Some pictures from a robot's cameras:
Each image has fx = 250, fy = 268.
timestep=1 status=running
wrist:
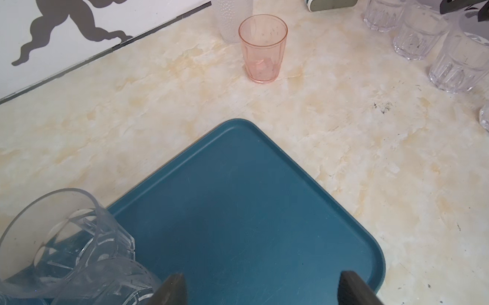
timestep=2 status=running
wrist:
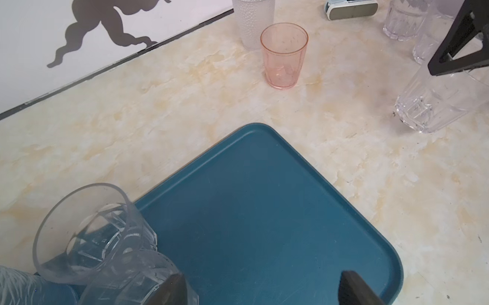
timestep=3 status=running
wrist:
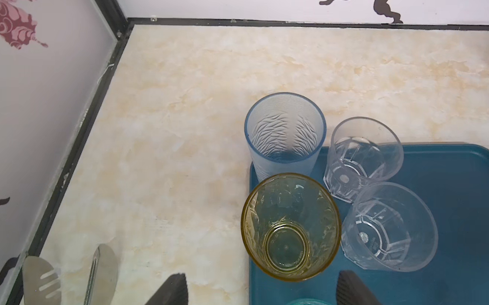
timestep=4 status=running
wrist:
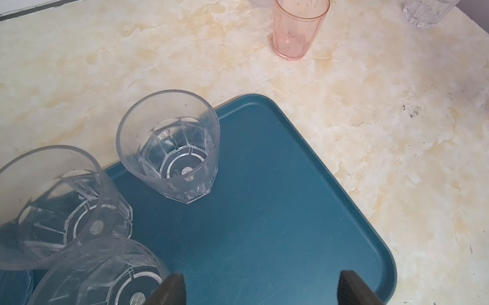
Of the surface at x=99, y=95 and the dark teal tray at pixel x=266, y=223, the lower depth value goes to the dark teal tray at pixel x=266, y=223.
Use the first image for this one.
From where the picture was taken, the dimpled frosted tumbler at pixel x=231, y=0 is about 16 inches away.
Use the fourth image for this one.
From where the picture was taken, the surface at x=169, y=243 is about 10 inches away.
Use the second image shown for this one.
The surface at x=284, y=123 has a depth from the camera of 15 inches.
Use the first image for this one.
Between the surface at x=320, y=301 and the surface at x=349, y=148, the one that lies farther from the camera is the surface at x=349, y=148.
